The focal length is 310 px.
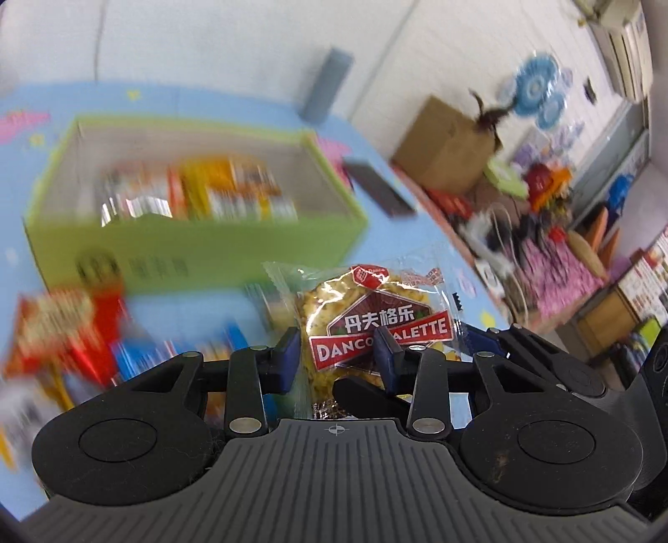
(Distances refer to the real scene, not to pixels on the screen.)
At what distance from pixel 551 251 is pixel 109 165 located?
5.068ft

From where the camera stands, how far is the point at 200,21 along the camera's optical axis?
0.440 m

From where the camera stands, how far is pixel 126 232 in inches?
6.60

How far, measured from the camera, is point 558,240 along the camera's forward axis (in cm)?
138.2

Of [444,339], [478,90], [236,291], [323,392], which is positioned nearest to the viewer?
[323,392]

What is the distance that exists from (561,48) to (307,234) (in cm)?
133.1

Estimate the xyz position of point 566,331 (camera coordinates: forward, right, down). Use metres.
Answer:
(2.003, 1.834, 0.573)

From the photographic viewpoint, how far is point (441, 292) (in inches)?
6.88

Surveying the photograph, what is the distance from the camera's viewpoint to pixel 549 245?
4.119 ft

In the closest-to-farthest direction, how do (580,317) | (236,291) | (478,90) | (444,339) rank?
1. (444,339)
2. (236,291)
3. (478,90)
4. (580,317)

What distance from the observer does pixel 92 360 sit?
136mm

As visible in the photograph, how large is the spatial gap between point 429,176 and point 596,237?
2240 millimetres

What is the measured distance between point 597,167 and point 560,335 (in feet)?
4.422

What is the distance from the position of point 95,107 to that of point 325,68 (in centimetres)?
47.1

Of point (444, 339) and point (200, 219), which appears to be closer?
point (444, 339)

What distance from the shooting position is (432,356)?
0.308 feet

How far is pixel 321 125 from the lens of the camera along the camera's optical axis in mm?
671

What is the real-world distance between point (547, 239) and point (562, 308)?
55.9 cm

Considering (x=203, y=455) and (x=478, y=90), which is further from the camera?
(x=478, y=90)

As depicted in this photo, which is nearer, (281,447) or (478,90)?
(281,447)

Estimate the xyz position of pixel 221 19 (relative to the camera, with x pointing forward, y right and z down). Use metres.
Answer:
(0.456, -0.245, -0.493)

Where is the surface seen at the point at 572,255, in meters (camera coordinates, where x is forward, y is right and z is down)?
(1.436, 1.336, -0.035)

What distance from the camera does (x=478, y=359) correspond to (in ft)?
0.303
